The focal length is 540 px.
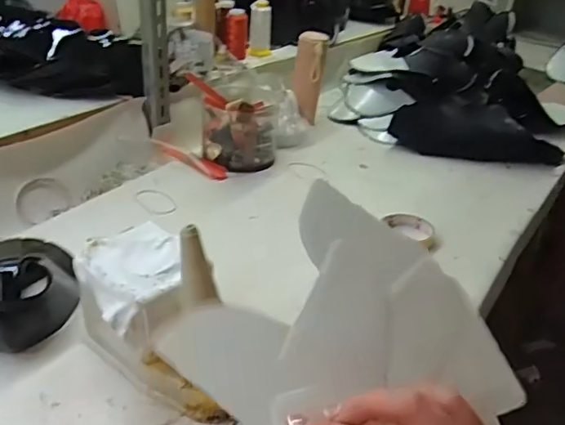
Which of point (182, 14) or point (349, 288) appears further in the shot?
point (182, 14)

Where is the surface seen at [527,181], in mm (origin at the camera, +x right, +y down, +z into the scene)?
(479, -61, 1054)

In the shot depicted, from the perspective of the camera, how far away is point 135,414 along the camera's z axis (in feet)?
1.79

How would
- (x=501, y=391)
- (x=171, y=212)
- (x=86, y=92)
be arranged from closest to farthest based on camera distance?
(x=501, y=391) < (x=171, y=212) < (x=86, y=92)

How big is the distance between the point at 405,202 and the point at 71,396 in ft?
2.06

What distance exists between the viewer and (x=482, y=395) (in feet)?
1.03

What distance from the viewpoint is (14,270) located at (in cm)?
68.5

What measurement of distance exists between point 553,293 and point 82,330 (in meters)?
1.52

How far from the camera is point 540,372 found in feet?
5.28

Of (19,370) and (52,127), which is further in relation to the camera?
(52,127)

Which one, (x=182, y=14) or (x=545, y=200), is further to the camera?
(x=182, y=14)

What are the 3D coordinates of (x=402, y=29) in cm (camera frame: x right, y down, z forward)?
(35.9, -54.8, 162.1)

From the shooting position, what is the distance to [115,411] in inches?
21.52

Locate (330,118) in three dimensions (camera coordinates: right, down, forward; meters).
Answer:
(0.112, -0.219, 1.263)

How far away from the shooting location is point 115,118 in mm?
969

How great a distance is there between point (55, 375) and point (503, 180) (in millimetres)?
844

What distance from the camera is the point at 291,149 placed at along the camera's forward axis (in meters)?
1.10

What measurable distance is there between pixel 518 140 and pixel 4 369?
0.96 metres

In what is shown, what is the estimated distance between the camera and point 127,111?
991 millimetres

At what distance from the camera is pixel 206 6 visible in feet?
3.78

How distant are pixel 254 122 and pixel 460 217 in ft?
1.44

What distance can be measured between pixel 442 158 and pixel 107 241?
75.5 cm

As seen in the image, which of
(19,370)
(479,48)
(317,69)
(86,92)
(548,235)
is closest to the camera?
(19,370)
